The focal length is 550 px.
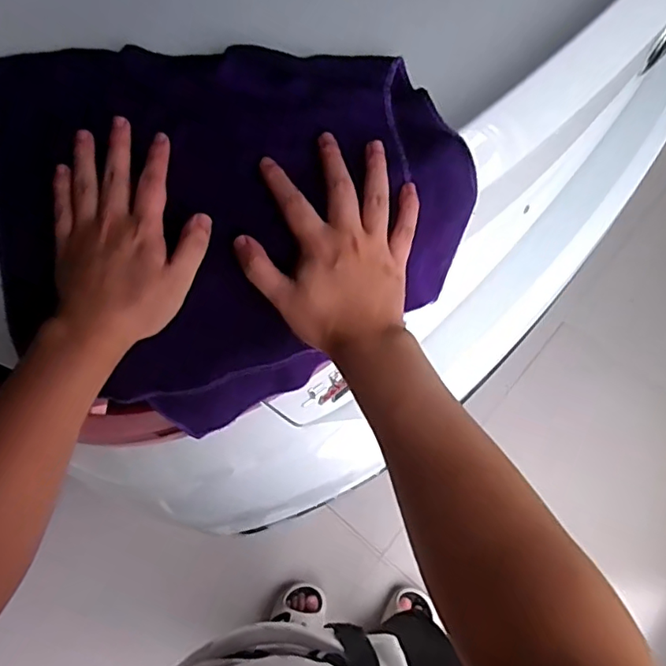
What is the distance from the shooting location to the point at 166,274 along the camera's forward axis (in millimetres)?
387

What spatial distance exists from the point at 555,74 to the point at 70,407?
1.489 ft

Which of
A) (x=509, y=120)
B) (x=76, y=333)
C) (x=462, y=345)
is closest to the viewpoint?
(x=76, y=333)

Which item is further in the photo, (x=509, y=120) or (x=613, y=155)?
(x=613, y=155)

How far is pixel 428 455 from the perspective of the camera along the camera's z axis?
0.319m

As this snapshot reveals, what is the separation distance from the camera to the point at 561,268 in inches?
35.26

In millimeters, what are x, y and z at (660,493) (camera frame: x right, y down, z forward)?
(879, 434, 1522)

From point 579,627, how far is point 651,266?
1.713 m

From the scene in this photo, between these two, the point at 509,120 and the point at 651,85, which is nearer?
the point at 509,120

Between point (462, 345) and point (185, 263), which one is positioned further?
point (462, 345)

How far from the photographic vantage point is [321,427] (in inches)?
27.70

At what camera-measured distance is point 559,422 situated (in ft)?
5.508

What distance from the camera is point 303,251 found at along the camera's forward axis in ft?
1.294

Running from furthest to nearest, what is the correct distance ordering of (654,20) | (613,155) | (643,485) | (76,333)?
(643,485) > (613,155) > (654,20) > (76,333)

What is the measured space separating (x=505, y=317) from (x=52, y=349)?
0.693 m

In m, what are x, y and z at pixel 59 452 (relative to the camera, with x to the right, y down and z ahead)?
(-0.178, 0.078, 0.349)

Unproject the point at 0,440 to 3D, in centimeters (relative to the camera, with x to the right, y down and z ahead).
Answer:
(-20.6, 6.7, 33.1)

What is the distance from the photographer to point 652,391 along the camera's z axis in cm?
160.7

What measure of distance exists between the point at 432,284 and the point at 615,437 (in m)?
1.344

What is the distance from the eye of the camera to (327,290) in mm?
382

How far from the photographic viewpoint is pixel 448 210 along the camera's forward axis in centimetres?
46.2

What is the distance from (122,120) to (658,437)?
1.623 meters

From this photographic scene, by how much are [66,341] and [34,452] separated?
0.072m
